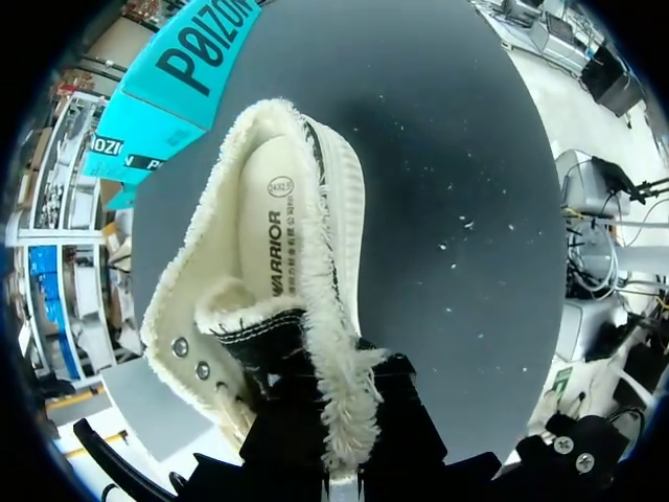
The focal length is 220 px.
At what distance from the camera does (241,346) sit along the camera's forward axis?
0.079m

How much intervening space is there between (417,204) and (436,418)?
0.187 m

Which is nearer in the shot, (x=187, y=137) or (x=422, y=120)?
(x=422, y=120)

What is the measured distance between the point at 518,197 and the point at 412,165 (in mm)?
93

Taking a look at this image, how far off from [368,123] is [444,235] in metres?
0.112

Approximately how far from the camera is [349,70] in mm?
168

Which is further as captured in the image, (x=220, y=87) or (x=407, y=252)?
(x=220, y=87)

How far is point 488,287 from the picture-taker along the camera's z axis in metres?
0.138

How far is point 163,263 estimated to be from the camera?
255mm

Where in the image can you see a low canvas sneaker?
(335, 209)

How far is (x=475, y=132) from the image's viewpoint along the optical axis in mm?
137

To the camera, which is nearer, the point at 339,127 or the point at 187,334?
the point at 187,334

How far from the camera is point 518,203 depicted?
0.129 metres

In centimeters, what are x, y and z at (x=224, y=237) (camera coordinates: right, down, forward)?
(-6.0, -1.0, 10.3)

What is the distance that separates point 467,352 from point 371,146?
0.598 feet

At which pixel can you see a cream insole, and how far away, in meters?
(267, 231), 0.108 meters

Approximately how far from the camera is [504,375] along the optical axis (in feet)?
0.424

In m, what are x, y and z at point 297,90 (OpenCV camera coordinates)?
(-0.047, -0.179, 0.185)

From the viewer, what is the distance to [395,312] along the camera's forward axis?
0.159 m
